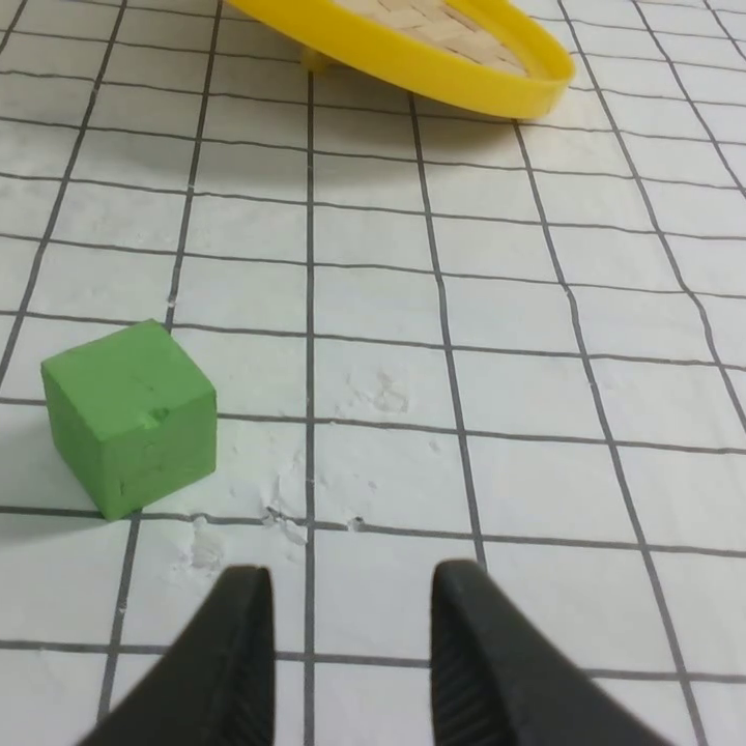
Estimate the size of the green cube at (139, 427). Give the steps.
Actual size ≈ 4.6 cm
Endpoints: (97, 339), (170, 492)
Apparent size = √((170 − 97)² + (492 − 339)²) = 170 px
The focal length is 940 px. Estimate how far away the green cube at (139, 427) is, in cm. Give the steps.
Depth = focal length × actual size ÷ apparent size = 940 × 4.6 ÷ 170 = 25.4 cm
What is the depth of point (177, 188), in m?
0.373
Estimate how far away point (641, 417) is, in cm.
30.3
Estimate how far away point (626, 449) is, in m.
0.292
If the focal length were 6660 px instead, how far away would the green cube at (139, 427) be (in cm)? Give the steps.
Depth = focal length × actual size ÷ apparent size = 6660 × 4.6 ÷ 170 = 180.2 cm
